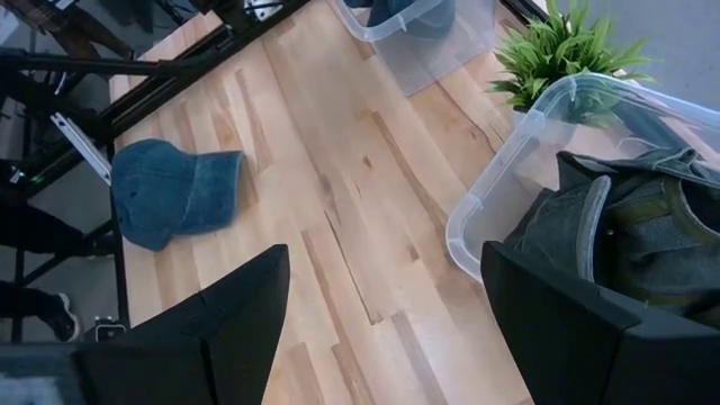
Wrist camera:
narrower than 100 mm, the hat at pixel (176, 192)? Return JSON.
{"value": false}
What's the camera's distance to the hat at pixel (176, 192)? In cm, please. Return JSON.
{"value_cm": 53.6}
